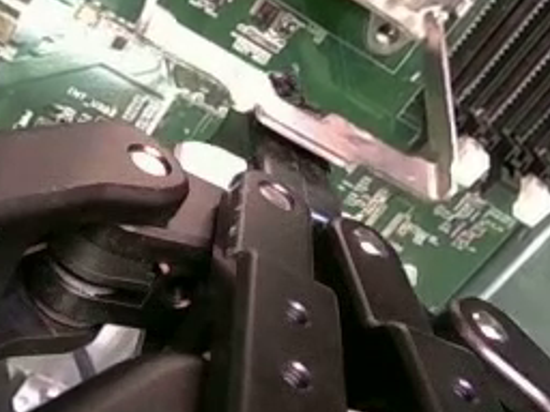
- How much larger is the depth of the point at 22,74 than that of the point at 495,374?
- 7.7 cm
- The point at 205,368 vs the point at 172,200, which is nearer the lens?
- the point at 205,368
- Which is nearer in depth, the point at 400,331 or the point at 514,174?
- the point at 400,331
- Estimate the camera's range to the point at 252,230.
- 11.7 cm
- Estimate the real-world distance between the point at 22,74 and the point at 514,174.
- 11.7 cm
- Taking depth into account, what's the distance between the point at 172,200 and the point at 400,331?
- 3.5 cm
